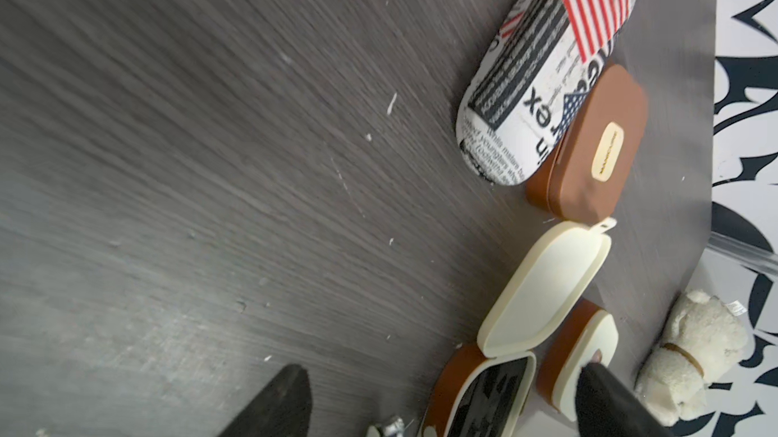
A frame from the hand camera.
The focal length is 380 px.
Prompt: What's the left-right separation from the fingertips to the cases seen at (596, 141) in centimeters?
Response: right by 11 cm

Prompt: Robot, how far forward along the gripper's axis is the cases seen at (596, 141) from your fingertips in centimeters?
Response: around 18 cm

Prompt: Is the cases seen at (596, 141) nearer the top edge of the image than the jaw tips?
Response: yes

